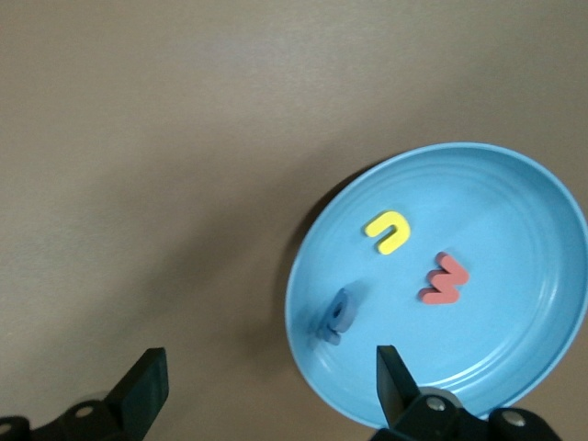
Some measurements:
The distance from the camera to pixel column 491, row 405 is 24.8 cm.
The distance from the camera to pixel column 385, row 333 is 24.5 cm.
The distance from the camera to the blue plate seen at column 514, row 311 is 24.6 cm.
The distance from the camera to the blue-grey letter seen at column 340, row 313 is 22.1 cm.
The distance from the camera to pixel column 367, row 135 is 21.3 cm.
